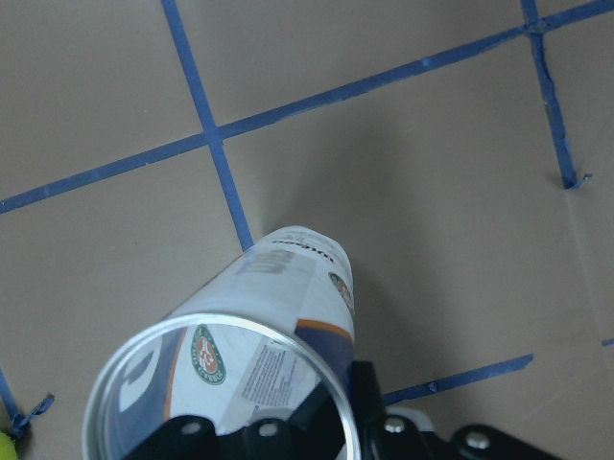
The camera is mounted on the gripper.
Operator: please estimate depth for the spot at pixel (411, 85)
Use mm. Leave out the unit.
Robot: 324
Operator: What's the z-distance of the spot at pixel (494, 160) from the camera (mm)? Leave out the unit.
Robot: 327
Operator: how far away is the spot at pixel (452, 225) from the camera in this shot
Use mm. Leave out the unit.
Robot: 335
